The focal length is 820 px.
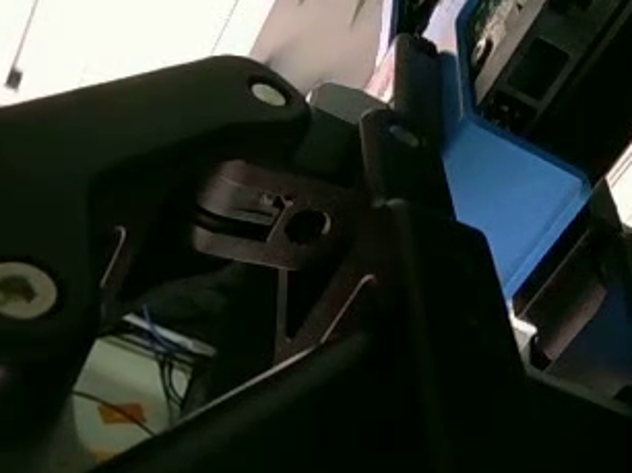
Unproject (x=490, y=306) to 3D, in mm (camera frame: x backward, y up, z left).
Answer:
(-88, -8, -19)

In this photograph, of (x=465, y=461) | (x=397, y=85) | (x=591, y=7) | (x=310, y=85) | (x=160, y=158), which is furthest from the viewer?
(x=310, y=85)

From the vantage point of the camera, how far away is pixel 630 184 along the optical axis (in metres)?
0.509

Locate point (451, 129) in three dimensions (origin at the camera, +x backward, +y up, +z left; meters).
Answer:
(-0.129, 0.017, -0.022)

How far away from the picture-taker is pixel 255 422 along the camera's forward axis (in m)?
0.074

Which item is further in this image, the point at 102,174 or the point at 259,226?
the point at 259,226

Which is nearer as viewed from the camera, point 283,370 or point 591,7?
point 283,370

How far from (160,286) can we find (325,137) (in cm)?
3.1

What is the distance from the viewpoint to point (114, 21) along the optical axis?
0.498 m

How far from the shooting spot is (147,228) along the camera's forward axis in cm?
10.1

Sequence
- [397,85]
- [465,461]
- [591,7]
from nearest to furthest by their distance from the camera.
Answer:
[465,461]
[591,7]
[397,85]

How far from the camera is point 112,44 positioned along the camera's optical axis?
1.659ft

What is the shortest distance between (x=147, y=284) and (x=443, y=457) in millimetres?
48

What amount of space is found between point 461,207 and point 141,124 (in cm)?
5.6

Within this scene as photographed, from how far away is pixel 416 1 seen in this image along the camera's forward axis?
0.728 ft

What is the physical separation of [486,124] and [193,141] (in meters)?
0.050

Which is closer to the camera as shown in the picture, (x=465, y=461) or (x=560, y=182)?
(x=465, y=461)

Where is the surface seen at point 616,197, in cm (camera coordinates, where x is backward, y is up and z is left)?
(-51.6, 2.5, -19.7)

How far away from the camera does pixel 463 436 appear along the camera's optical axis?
0.237 ft

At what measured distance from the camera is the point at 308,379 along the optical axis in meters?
0.081

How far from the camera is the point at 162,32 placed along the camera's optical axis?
1.629 feet

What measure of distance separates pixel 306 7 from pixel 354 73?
0.048 m
